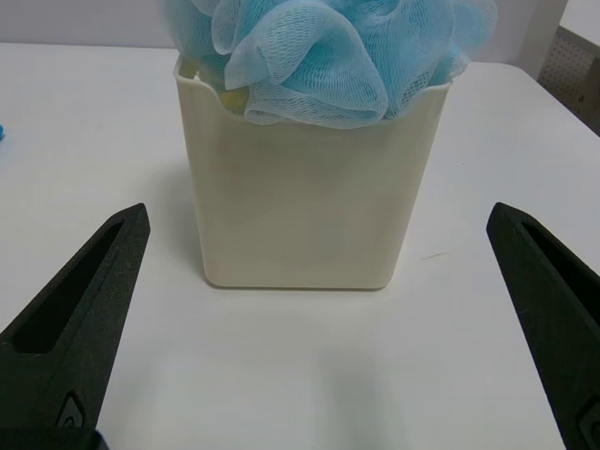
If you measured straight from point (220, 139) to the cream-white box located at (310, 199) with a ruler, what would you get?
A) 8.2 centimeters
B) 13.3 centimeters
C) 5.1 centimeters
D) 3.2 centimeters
C
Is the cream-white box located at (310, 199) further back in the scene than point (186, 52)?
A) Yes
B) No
A
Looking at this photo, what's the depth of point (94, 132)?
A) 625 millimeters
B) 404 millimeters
B
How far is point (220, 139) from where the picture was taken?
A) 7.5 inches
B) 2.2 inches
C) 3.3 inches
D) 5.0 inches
A
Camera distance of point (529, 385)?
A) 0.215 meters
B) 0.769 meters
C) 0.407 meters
A
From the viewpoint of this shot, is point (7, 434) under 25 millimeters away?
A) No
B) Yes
A
